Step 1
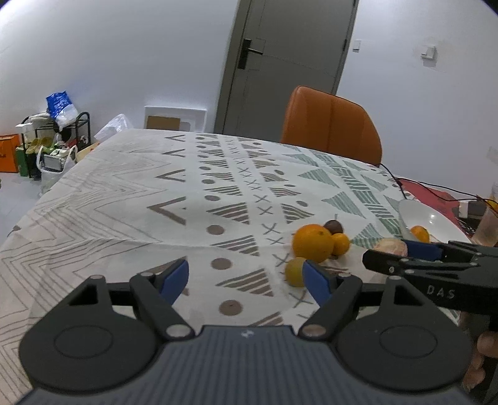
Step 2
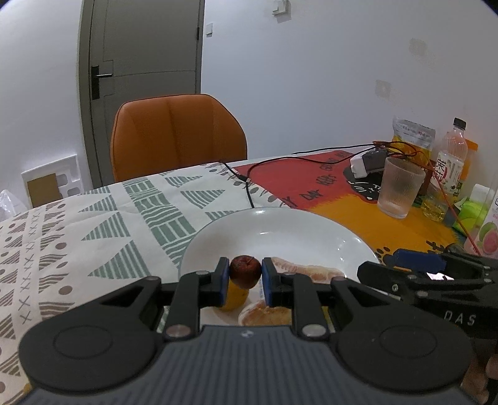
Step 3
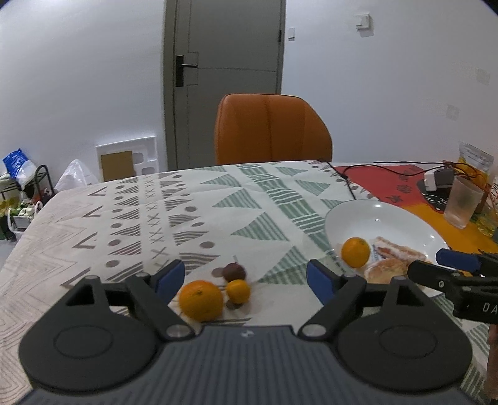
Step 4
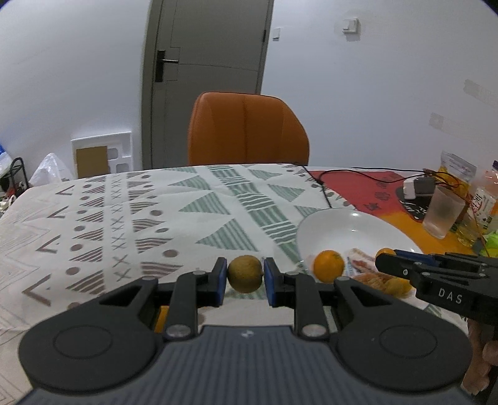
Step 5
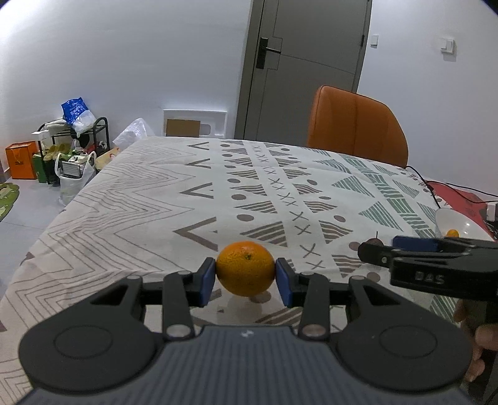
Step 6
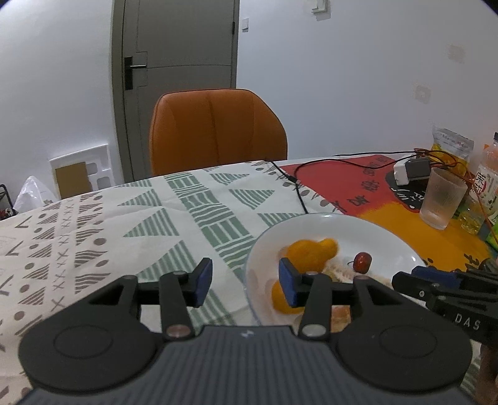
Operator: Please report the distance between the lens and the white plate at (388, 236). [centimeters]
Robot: 25.2 centimetres
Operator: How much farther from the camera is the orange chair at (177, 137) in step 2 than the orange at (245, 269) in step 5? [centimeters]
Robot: 59.4 centimetres
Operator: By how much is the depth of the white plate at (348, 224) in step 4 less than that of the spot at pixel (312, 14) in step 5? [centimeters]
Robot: 82.0 centimetres
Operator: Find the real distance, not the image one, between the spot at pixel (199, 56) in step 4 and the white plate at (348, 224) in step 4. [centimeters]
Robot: 153.8 centimetres
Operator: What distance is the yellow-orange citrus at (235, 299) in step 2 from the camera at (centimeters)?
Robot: 19.1 centimetres
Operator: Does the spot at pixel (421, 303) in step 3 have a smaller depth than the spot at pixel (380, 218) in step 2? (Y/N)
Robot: Y
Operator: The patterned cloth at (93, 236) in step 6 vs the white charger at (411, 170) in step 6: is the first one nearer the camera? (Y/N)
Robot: Y
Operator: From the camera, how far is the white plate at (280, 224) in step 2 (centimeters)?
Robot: 29.2 centimetres
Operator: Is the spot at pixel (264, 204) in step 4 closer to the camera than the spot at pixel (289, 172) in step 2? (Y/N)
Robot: Y
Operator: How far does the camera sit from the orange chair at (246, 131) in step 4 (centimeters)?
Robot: 80.5 centimetres
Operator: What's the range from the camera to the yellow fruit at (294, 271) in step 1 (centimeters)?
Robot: 19.2 centimetres
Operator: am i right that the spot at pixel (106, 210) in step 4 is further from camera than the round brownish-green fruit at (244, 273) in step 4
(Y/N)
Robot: Y
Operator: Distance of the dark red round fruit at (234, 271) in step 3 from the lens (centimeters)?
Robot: 24.0 centimetres
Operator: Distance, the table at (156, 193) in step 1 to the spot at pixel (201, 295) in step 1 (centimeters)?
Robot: 14.6 centimetres
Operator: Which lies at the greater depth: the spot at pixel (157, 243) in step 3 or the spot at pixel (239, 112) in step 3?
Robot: the spot at pixel (239, 112) in step 3
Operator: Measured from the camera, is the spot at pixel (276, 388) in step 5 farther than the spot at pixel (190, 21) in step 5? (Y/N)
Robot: N
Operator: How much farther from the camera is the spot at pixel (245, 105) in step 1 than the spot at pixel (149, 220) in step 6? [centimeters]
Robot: 126.4 centimetres
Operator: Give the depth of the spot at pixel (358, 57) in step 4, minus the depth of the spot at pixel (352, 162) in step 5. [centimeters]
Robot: 33.8 centimetres
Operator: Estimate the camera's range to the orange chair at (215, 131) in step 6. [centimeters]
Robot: 73.5 centimetres
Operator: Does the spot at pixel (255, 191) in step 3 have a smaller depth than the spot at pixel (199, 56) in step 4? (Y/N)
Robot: Y
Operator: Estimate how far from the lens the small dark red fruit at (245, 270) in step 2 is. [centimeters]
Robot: 13.2 centimetres
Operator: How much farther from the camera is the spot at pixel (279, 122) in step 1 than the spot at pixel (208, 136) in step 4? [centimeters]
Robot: 101.3 centimetres
